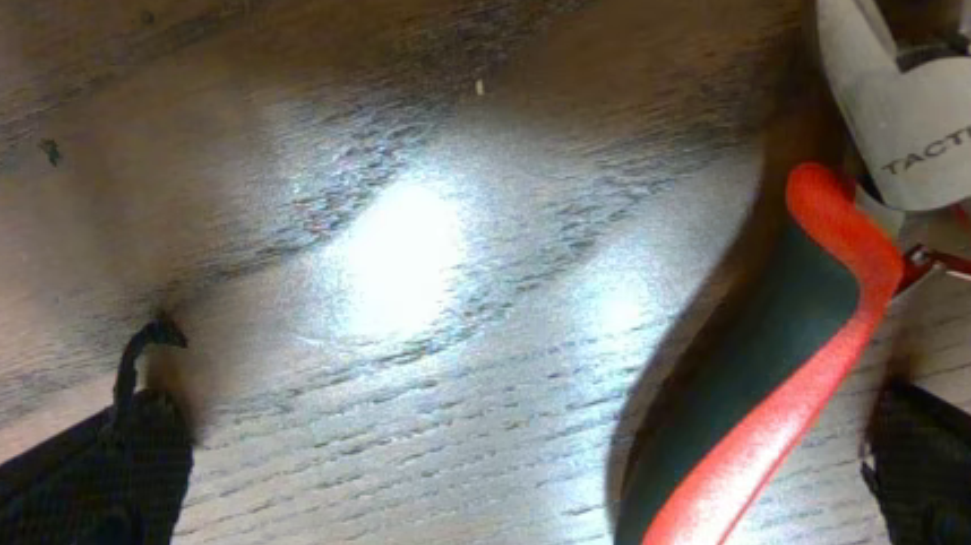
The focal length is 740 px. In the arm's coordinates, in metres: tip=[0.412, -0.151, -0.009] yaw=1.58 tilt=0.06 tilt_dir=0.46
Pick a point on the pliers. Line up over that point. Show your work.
Pliers: at (960, 159)
Spot straight below the gripper: (521, 435)
Gap right in the picture ≈ 0.038 m
Gap up in the picture ≈ 0.047 m
Picture right, in the arm's axes = (cos(yaw), sin(yaw)) = (cos(1.58), sin(1.58)) = (-0.009, 1.000)
Picture up, in the arm's axes = (-sin(yaw), cos(yaw)) = (-1.000, -0.009)
Move = gap right × picture right + gap up × picture up = 0.038 × (-0.009, 1.000) + 0.047 × (-1.000, -0.009) = (-0.047, 0.038) m
New position = tip + move = (0.412, -0.151) + (-0.047, 0.038) = (0.365, -0.113) m
Distance to move = √((-0.047)² + 0.038²) = 0.060 m
Lined up already (within 0.02 m)? 0.060 ≥ 0.02, so no
